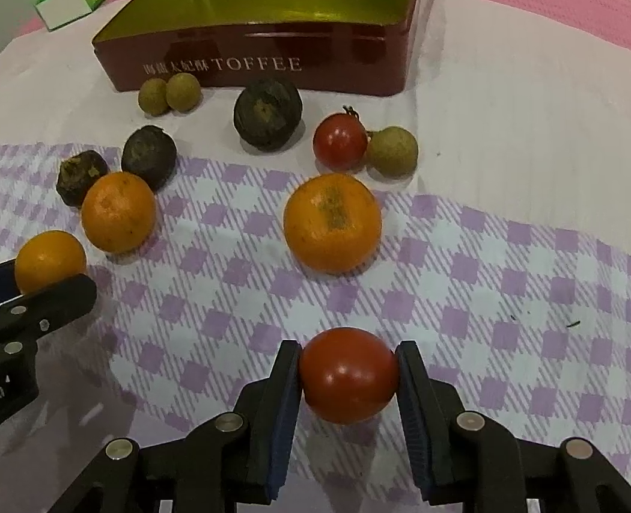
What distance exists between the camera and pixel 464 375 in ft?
0.458

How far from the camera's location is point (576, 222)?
0.526 feet

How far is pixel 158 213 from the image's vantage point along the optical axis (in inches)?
7.64

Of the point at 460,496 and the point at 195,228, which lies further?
the point at 195,228

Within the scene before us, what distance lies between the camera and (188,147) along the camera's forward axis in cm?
21.1

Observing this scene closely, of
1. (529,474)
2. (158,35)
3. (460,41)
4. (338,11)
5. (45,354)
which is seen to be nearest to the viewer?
(529,474)

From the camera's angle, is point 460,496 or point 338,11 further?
point 338,11

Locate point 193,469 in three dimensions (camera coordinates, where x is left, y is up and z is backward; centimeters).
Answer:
(2.6, -4.3, -6.4)

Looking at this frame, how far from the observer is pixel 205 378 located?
6.09 inches

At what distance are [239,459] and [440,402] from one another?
5.1cm

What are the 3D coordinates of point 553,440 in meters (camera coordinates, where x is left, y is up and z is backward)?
(-0.101, -0.081, -0.122)

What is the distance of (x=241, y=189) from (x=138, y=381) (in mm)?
111

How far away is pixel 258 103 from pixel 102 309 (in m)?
0.139

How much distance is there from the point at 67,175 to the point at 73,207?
2.2 centimetres

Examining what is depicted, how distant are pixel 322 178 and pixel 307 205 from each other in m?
0.015

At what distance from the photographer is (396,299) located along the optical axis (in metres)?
0.156

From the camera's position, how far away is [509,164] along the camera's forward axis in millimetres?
179

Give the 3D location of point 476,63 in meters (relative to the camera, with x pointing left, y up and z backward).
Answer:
(-0.110, 0.136, -0.216)

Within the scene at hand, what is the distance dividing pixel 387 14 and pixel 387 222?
0.651 ft

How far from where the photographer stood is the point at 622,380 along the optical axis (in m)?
0.124

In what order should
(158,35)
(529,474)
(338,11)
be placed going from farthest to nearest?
(338,11)
(158,35)
(529,474)

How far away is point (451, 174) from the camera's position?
0.591 ft

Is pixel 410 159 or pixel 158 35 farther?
pixel 158 35
